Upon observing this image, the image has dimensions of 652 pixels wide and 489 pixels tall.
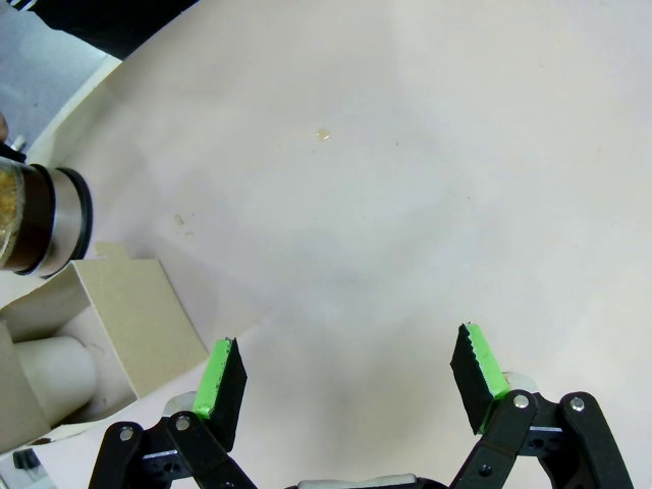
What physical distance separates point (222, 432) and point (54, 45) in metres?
2.176

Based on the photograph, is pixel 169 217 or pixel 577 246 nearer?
pixel 577 246

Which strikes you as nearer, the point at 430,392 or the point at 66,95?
the point at 430,392

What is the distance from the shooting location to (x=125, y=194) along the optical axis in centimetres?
26.2

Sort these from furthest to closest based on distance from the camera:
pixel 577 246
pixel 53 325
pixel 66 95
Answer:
pixel 66 95 > pixel 53 325 > pixel 577 246

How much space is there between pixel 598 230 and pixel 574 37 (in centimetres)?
16.3

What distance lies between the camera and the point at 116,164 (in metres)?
0.266

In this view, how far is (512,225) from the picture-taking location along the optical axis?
22.3 centimetres

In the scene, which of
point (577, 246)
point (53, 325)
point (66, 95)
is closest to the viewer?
point (577, 246)

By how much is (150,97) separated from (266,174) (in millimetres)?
130

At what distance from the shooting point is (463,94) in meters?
0.231

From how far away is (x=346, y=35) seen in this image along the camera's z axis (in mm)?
245

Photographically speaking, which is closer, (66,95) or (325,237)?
(325,237)

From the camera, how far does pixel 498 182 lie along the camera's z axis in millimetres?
226

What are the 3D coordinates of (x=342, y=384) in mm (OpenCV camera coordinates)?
(11, 89, 233)

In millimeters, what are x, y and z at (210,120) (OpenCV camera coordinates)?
(-86, -96, 255)

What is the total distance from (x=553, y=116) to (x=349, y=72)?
15.3 cm

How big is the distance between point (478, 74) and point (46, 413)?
39.2 centimetres

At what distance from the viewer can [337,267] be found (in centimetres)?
23.7

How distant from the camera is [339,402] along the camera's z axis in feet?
0.762

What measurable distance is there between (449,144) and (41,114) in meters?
1.910

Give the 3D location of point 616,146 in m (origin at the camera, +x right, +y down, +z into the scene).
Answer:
(0.222, -0.079, 0.213)

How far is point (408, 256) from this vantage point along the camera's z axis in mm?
232
